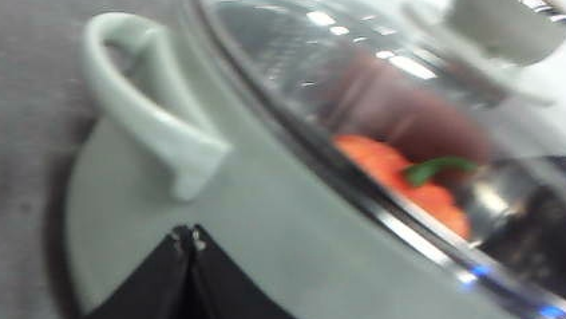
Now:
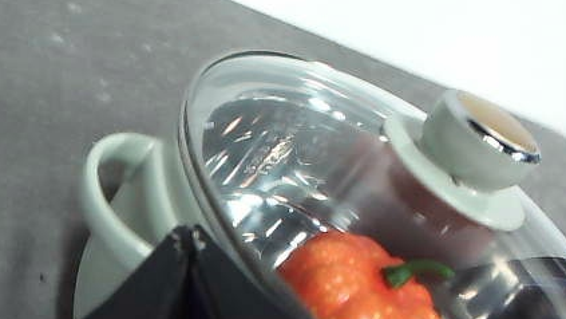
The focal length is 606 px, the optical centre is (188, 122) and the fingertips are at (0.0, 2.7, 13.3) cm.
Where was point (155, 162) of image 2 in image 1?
[161, 46]
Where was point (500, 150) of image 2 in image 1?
[538, 12]
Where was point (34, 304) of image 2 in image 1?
[19, 233]
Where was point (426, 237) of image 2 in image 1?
[449, 129]
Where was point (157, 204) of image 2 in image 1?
[169, 86]
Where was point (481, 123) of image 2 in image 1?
out of view
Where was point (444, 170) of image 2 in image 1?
[477, 43]
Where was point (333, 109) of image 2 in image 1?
[334, 22]
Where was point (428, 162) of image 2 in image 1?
[459, 37]
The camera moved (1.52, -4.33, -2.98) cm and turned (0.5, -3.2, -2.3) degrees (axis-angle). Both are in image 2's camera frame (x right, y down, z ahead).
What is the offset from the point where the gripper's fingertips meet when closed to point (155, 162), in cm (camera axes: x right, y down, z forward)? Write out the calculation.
In image 1: (161, 46)
Lens distortion: small
Without the rotation = (161, 46) rotated by (-0.5, 3.2, 2.3) degrees = (198, 51)
Parallax in y = 51 - 162 = -111 px
Pixels from centre = 51 - 122 = -71 px
Depth = (focal length × move down - pixels from centre × move ahead) / parallax = (606 × (-4.33) - (-71) × (-2.98)) / (-111) = (-2623.98 - 211.58) / (-111) = -2835.56 / (-111) = 25.5 cm
Right of the camera = (x - centre x) × depth / focal length = (155 - 188) × 25.5 / 606 = -1.4 cm
Down from the camera = (y - centre y) × depth / focal length = (162 - 122) × 25.5 / 606 = 1.7 cm
From the fingertips = (right, down, depth) - fingertips = (-1.4, 1.7, 25.5) - (0.0, 2.7, 13.3) = (-1.4, -1.0, 12.2) cm
Between the fingers? no
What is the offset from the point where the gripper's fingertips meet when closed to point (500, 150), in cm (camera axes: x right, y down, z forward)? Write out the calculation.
In image 1: (538, 12)
Lens distortion: small
Without the rotation = (538, 12) rotated by (-0.5, 3.2, 2.3) degrees = (588, 29)
Parallax in y = 29 - 150 = -121 px
Pixels from centre = 29 - 122 = -93 px
Depth = (focal length × move down - pixels from centre × move ahead) / parallax = (606 × (-4.33) - (-93) × (-2.98)) / (-121) = (-2623.98 - 277.14) / (-121) = -2901.12 / (-121) = 24.0 cm
Right of the camera = (x - centre x) × depth / focal length = (500 - 188) × 24.0 / 606 = 12.4 cm
Down from the camera = (y - centre y) × depth / focal length = (150 - 122) × 24.0 / 606 = 1.1 cm
From the fingertips = (right, down, depth) - fingertips = (12.4, 1.1, 24.0) - (0.0, 2.7, 13.3) = (12.4, -1.6, 10.7) cm
Between the fingers? no
